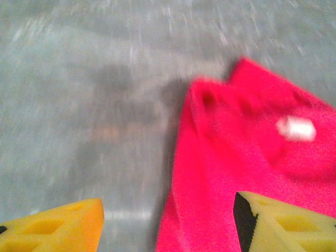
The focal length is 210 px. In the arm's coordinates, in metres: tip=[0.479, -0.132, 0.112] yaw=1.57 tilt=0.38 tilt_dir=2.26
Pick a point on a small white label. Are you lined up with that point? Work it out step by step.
Small white label: pixel (297, 128)
Spot straight below the gripper: (137, 146)
Error right in the picture ≈ 0.150 m
Error up in the picture ≈ 0.008 m
Picture right, in the arm's axes = (cos(yaw), sin(yaw)) = (cos(1.57), sin(1.57)) = (0.001, 1.000)
Picture up, in the arm's axes = (-sin(yaw), cos(yaw)) = (-1.000, 0.001)
Move = error right · picture right + error up · picture up = 0.150 · (0.001, 1.000) + 0.008 · (-1.000, 0.001) = (-0.008, 0.150) m
Target = tip + move = (0.479, -0.132) + (-0.008, 0.150) = (0.471, 0.018) m
Length of the move = √((-0.008)² + 0.150²) = 0.150 m
Lined up (within 0.02 m)? 0.150 ≥ 0.02, so no
